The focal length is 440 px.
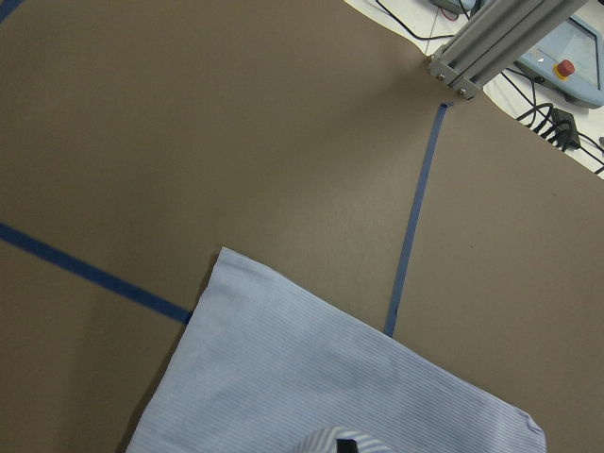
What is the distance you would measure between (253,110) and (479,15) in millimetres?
257

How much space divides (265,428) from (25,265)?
19.9 centimetres

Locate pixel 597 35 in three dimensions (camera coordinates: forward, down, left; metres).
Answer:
(0.897, -0.399, -0.609)

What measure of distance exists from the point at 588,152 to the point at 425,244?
1.825 ft

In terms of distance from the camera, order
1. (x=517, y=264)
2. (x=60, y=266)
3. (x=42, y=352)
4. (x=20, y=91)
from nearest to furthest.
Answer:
1. (x=42, y=352)
2. (x=60, y=266)
3. (x=20, y=91)
4. (x=517, y=264)

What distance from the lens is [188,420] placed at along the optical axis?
0.964 feet

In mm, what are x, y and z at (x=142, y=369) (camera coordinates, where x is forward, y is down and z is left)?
(299, 96, 109)

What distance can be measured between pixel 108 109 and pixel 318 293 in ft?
0.747

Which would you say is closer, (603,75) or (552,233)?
(552,233)

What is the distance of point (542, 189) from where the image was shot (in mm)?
540

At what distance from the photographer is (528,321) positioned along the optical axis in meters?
0.456

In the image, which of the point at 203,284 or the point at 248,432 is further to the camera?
the point at 203,284

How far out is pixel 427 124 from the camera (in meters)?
0.498

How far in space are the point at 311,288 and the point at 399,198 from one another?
5.61 inches

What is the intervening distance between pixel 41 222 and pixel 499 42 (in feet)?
1.511

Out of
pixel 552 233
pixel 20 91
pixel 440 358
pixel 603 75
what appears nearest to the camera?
pixel 20 91

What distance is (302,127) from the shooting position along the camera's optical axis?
0.425 metres

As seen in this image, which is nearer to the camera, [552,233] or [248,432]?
[248,432]

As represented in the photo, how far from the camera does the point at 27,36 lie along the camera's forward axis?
1.145 ft

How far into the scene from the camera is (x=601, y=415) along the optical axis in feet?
1.481

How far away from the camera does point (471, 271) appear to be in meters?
0.449

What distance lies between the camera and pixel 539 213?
522mm

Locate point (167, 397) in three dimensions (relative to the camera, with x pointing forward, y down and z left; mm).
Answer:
(294, 113, 91)
